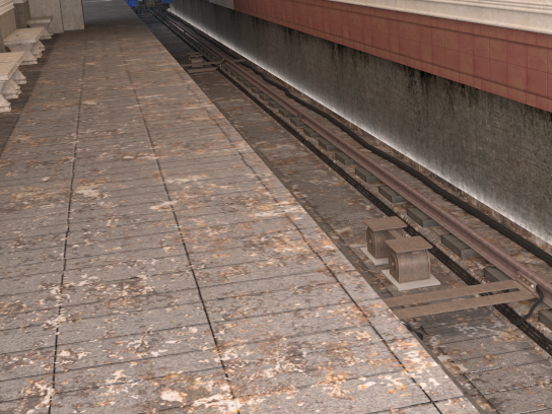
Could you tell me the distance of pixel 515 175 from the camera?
8822mm

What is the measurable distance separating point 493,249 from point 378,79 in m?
5.62

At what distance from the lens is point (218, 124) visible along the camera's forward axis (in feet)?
32.6

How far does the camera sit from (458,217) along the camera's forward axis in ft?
30.8

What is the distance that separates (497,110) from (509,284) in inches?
95.5

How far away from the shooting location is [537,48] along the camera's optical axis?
783 centimetres

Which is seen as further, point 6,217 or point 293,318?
point 6,217

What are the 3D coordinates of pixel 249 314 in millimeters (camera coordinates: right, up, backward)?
(-138, -552, -4681)

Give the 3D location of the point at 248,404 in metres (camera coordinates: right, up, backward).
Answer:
(-0.11, -0.81, -3.76)

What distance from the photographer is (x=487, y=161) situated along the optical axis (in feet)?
31.1

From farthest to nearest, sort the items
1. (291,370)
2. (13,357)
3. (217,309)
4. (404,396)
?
(217,309), (13,357), (291,370), (404,396)

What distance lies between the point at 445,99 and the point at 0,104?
5792 millimetres

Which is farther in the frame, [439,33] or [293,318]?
[439,33]

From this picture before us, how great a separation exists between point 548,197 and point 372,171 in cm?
320

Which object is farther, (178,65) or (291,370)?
(178,65)

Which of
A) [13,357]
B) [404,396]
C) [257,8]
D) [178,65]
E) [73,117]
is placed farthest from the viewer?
[257,8]

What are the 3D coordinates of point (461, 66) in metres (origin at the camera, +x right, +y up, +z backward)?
(1.99, 1.51, -9.58)

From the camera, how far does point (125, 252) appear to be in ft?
19.1

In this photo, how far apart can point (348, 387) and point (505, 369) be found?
112 inches

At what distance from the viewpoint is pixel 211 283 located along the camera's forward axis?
5153 millimetres

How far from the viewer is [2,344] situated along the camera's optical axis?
455 cm

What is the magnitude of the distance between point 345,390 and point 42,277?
240 cm

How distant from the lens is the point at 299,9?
55.7ft
